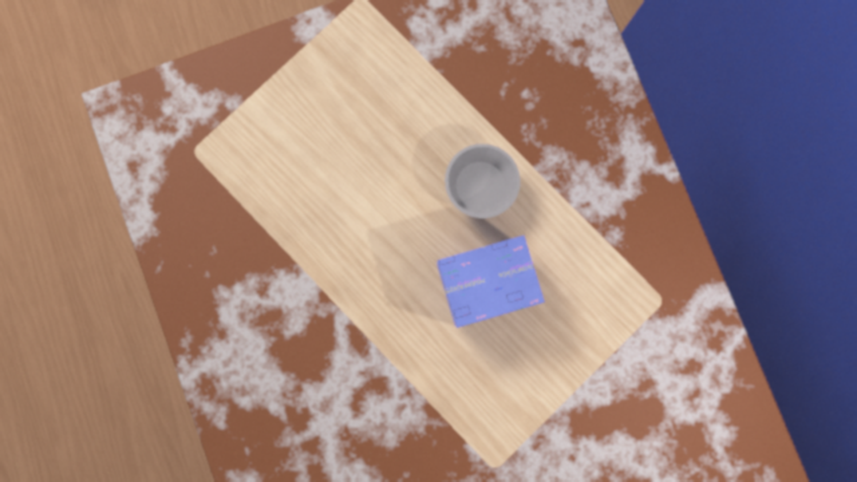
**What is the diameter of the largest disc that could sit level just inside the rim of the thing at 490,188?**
About 82 mm.

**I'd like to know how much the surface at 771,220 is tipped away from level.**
About 90 deg.

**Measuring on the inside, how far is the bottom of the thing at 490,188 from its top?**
About 35 mm.

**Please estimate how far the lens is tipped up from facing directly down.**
About 5 deg.

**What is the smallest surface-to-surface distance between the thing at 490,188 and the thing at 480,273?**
About 33 mm.

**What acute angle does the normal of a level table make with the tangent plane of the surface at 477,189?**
About 90 deg.

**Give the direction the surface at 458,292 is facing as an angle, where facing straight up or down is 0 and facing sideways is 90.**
About 0 deg.

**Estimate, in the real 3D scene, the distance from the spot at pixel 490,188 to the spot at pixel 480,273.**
About 132 mm.

